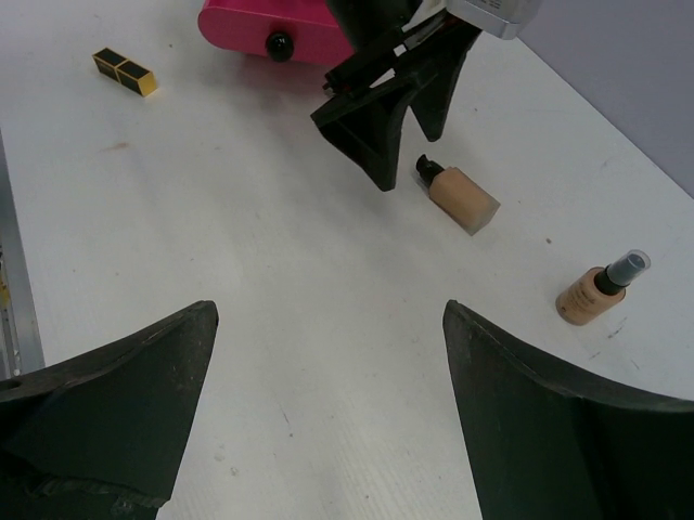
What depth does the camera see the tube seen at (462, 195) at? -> 436 mm
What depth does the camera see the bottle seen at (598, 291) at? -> 367 mm
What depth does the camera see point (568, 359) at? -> 388 mm
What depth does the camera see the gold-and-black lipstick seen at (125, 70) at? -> 489 mm
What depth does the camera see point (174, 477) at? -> 118 mm
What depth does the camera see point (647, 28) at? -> 490 mm
